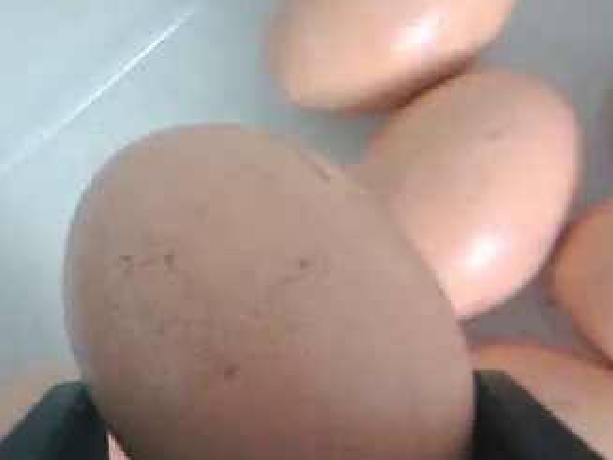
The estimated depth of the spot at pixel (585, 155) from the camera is 21.4 centimeters.
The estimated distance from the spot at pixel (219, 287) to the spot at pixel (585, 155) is 13.8 centimeters.
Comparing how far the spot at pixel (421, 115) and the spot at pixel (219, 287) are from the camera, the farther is the spot at pixel (421, 115).
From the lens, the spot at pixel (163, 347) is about 9.9 centimeters away.
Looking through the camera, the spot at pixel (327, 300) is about 9.8 centimeters away.
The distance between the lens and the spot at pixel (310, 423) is 9.5 centimeters.
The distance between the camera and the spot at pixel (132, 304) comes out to 10.1 centimeters.
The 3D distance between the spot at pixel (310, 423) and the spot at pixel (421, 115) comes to 9.6 centimeters.
